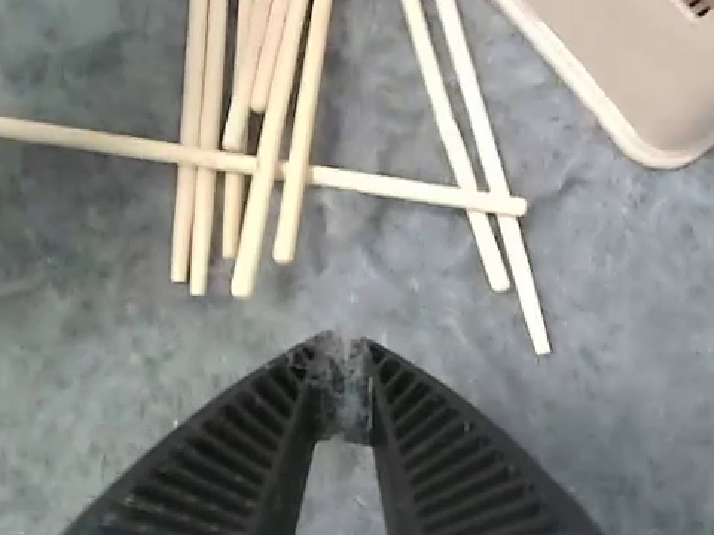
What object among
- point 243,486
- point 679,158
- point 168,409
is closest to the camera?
point 243,486

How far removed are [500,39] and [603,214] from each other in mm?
73

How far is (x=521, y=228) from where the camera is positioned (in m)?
0.215

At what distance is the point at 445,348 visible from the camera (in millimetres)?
202

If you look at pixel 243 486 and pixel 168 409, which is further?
pixel 168 409

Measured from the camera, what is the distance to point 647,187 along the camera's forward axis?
223 mm

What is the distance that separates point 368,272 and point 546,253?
5.8 centimetres

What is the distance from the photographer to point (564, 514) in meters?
0.087

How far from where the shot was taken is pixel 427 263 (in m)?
0.209

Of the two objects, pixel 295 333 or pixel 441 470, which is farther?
pixel 295 333

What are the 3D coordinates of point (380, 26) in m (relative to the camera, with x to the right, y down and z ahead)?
(0.008, -0.085, 0.232)

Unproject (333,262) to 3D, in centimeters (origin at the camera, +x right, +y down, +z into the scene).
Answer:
(-0.7, -0.2, 20.6)

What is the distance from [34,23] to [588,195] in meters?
0.190

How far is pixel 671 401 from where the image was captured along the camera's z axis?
20.3 cm

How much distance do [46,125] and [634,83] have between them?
0.183 m

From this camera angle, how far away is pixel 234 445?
0.337 ft

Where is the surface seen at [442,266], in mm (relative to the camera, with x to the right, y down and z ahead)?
(27, 0, 209)

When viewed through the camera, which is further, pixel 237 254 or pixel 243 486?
pixel 237 254

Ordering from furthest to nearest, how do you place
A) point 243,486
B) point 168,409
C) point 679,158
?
1. point 679,158
2. point 168,409
3. point 243,486

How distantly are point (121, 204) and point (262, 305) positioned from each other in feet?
0.173

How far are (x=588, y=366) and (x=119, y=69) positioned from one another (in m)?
0.176

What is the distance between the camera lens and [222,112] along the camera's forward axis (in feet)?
0.714

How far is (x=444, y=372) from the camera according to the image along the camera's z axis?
200 mm
